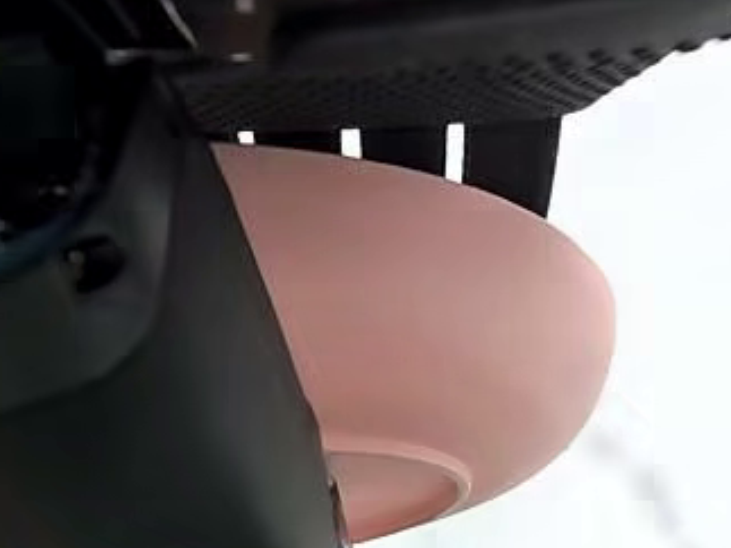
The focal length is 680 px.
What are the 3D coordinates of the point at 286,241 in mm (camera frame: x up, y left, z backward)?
(5, 11, -98)

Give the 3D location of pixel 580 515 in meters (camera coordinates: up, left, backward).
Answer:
(-0.162, -0.144, -0.444)

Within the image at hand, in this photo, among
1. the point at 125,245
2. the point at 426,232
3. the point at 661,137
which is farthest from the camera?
the point at 661,137

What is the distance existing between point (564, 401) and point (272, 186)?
7.0 centimetres

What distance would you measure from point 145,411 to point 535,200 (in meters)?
0.082

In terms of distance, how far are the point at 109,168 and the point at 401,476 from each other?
0.132 m

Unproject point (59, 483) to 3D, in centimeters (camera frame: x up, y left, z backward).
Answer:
(-1.8, 2.6, -5.7)

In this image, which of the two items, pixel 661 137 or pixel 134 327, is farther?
pixel 661 137

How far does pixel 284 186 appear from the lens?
0.100 meters

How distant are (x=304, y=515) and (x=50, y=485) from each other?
0.098ft

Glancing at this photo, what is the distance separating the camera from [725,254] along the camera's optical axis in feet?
1.574

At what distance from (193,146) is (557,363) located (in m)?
0.085

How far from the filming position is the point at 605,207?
1.680 ft

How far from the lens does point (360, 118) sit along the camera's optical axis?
0.075m

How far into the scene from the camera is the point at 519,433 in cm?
12.9

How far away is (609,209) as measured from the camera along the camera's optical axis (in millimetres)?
511

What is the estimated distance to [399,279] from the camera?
0.105 metres

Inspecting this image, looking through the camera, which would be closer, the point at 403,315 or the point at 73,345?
the point at 73,345

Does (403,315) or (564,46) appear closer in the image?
(564,46)

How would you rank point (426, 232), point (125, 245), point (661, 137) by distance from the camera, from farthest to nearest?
point (661, 137) > point (426, 232) > point (125, 245)

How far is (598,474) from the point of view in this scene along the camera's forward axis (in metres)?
0.450

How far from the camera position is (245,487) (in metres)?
0.067

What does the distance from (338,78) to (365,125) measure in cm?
1.0
